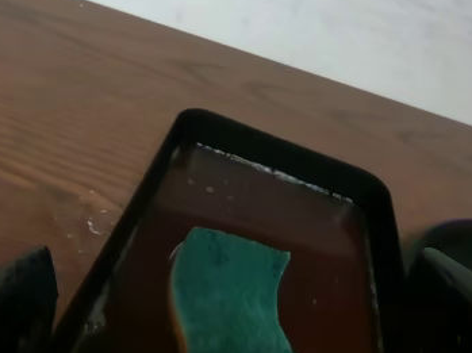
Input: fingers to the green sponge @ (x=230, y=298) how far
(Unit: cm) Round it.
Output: ~16 cm
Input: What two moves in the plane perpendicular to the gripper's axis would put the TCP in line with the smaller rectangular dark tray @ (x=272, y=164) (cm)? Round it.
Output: 3 cm to the right; 13 cm down
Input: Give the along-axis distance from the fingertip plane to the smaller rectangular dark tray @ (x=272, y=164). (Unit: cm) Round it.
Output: ~25 cm
